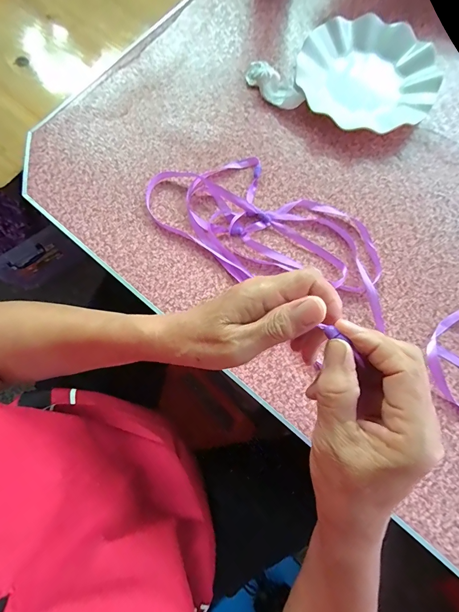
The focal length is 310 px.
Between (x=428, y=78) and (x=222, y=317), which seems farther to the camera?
(x=428, y=78)

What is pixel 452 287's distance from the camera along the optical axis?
36.0 centimetres

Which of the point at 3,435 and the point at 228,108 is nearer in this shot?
the point at 3,435

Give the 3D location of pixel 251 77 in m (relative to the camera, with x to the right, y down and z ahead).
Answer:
(0.030, -0.313, 0.425)

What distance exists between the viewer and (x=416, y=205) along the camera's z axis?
1.263 feet

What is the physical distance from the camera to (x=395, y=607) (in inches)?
34.23

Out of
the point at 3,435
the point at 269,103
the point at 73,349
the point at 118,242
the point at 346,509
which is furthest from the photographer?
the point at 269,103

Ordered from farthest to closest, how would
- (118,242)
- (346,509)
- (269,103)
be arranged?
(269,103)
(118,242)
(346,509)

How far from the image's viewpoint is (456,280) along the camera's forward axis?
362 mm

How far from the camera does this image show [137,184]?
39.7 centimetres

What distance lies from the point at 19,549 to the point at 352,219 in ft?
1.361

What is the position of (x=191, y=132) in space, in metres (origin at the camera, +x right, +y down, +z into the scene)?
(-0.051, -0.231, 0.414)

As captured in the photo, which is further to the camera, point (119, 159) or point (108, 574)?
point (119, 159)

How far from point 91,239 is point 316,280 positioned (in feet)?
0.969

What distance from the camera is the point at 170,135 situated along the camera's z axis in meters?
0.414

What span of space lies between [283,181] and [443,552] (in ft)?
1.405

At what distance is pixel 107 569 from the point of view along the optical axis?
7.75 inches

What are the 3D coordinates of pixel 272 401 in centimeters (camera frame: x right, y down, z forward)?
(4.6, 10.2, 33.2)

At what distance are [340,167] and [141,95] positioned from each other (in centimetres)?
28.9

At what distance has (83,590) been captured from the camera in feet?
0.582

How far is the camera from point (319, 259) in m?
0.371

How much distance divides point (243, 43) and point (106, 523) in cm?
59.0

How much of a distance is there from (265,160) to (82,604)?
441 millimetres
